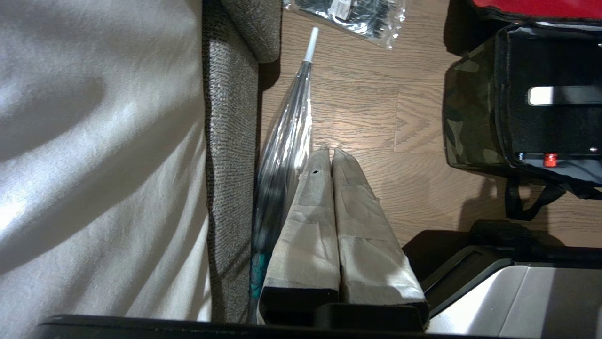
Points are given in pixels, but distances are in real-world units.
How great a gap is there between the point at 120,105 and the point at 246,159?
278mm

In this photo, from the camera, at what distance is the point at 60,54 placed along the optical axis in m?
0.12

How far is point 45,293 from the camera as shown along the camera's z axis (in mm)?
116

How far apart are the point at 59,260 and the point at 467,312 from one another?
0.40 meters

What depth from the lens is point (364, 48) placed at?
598 mm

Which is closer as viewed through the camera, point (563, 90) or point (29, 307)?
point (29, 307)

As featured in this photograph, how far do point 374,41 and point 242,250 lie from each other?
46.4cm

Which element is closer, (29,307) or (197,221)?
(29,307)

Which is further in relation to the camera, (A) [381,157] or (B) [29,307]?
(A) [381,157]

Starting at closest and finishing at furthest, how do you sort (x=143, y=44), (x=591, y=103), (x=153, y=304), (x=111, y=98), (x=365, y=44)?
(x=111, y=98) < (x=143, y=44) < (x=153, y=304) < (x=591, y=103) < (x=365, y=44)

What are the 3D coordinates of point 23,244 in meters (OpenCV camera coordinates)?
(-0.097, 0.024, 0.108)

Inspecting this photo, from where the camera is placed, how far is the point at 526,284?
354mm

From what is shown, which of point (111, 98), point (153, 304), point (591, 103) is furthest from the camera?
point (591, 103)

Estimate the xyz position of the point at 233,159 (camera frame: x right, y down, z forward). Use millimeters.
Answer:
(-76, -19, 358)

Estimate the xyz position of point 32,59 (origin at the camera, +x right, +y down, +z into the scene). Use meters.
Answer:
(-0.094, -0.041, 0.108)

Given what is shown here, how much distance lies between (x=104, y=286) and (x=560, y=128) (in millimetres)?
584

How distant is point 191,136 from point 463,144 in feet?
1.57

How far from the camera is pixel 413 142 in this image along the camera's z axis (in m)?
0.61

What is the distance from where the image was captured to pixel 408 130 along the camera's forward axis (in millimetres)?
605

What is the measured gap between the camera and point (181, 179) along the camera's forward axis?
0.23 meters

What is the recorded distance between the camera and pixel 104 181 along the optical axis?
0.14 m

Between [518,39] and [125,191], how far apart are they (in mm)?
542

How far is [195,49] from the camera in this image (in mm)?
247
